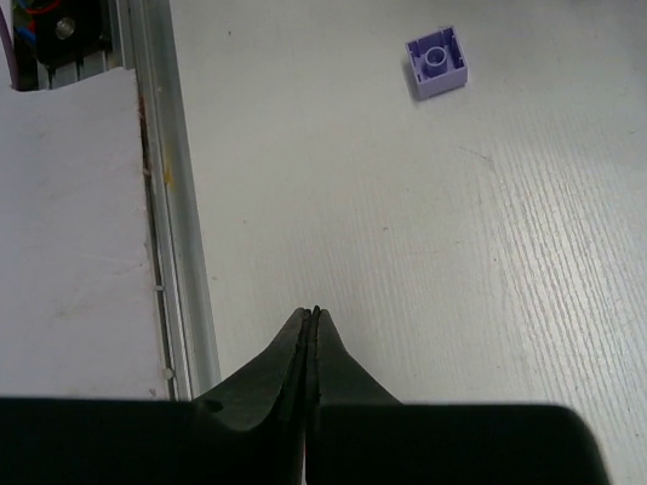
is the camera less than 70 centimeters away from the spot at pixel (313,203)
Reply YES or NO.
YES.

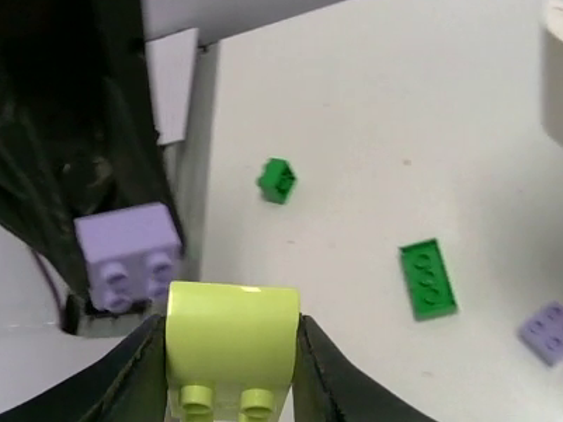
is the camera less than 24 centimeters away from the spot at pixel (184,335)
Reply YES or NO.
YES.

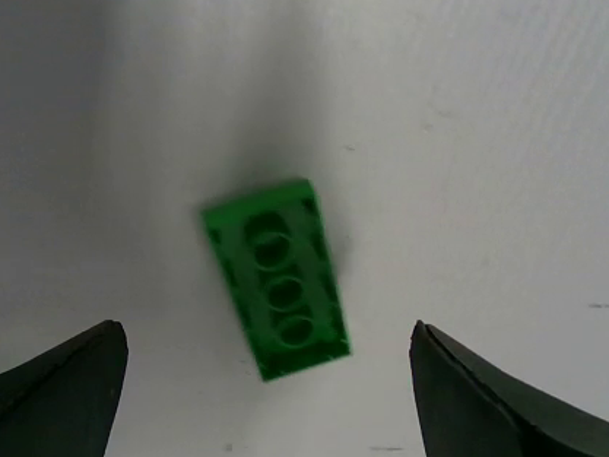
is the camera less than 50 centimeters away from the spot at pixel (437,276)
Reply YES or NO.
YES.

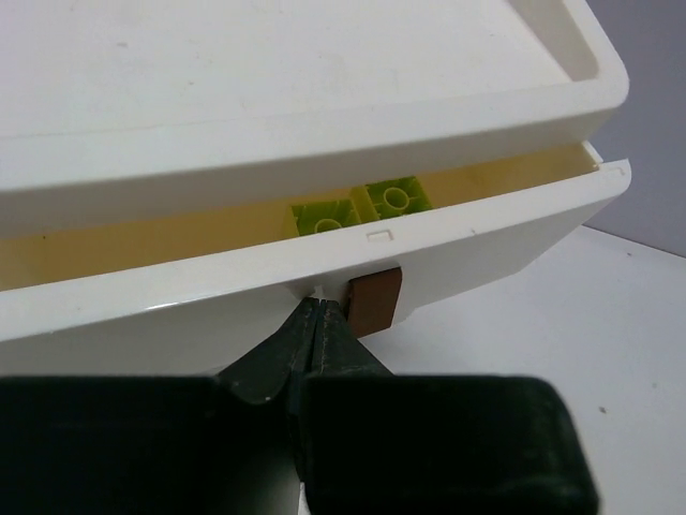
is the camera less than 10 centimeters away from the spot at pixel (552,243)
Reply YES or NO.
NO.

